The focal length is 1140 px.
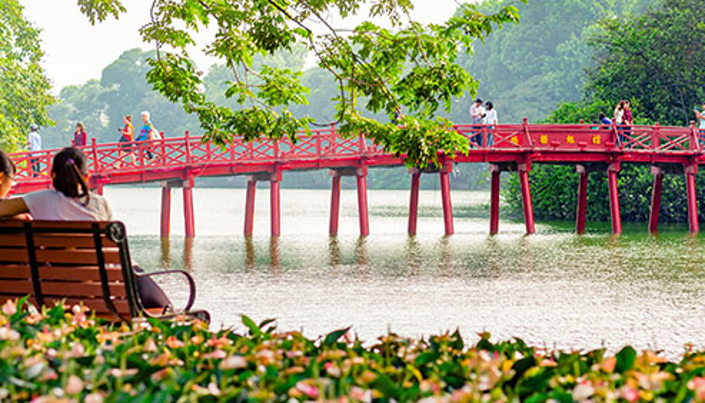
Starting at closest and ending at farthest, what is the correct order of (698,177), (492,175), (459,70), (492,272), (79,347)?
(79,347) → (459,70) → (492,272) → (492,175) → (698,177)

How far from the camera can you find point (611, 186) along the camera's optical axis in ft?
110

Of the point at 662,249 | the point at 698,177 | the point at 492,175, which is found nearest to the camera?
the point at 662,249

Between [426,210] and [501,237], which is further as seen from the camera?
[426,210]

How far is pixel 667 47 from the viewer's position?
4336 centimetres

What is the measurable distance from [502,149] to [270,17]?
21602mm

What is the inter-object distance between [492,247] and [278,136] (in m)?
14.3

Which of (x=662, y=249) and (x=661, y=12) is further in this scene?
(x=661, y=12)

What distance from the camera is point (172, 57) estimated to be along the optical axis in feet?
35.8

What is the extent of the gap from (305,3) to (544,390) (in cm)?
716

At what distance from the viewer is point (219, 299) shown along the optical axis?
14.0 m

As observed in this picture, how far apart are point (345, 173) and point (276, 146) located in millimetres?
2964

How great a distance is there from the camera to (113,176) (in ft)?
94.7

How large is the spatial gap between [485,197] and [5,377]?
64.2 meters

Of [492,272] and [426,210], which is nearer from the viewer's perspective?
[492,272]

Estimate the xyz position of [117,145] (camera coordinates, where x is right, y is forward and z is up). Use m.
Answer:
(-5.91, 28.62, 1.42)

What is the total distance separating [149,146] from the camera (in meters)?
29.1

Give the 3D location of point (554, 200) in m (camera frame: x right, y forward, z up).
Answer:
(8.01, 45.23, 0.03)

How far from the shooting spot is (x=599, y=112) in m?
43.7

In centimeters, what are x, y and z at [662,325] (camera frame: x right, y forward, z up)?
(315, 1161, -126)

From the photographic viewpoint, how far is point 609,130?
32822mm

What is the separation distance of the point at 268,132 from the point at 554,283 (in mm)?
6799

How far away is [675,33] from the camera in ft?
142
